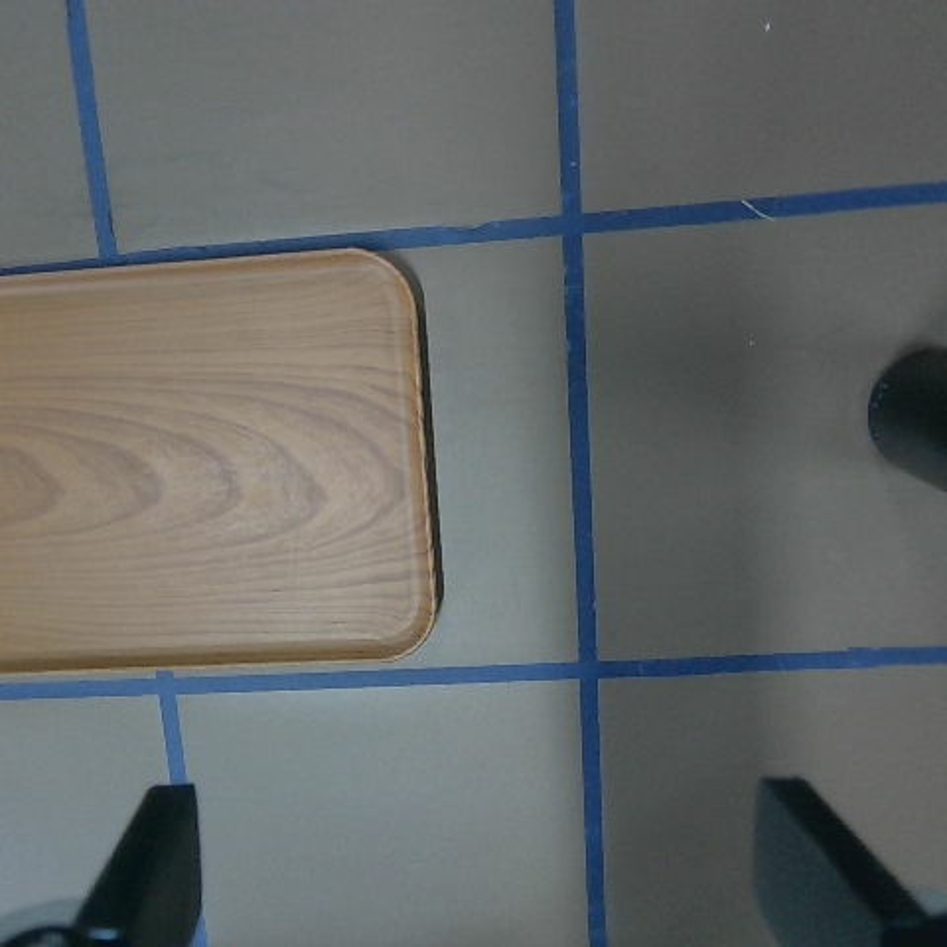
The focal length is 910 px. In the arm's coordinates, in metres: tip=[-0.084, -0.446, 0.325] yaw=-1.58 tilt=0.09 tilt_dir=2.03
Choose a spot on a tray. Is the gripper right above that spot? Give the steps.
Tray: at (143, 464)
Where the gripper would land: (477, 486)
Error right in the picture ≈ -0.185 m
Error up in the picture ≈ 0.013 m
Picture right, in the arm's axes = (cos(yaw), sin(yaw)) = (cos(-1.58), sin(-1.58)) = (-0.009, -1.000)
Picture up, in the arm's axes = (-sin(yaw), cos(yaw)) = (1.000, -0.009)
Move = error right × picture right + error up × picture up = -0.185 × (-0.009, -1.000) + 0.013 × (1.000, -0.009) = (0.015, 0.185) m
Target = tip + move = (-0.084, -0.446) + (0.015, 0.185) = (-0.069, -0.261) m
Length of the move = √(0.015² + 0.185²) = 0.186 m
Lined up (within 0.02 m)? 0.186 ≥ 0.02, so no
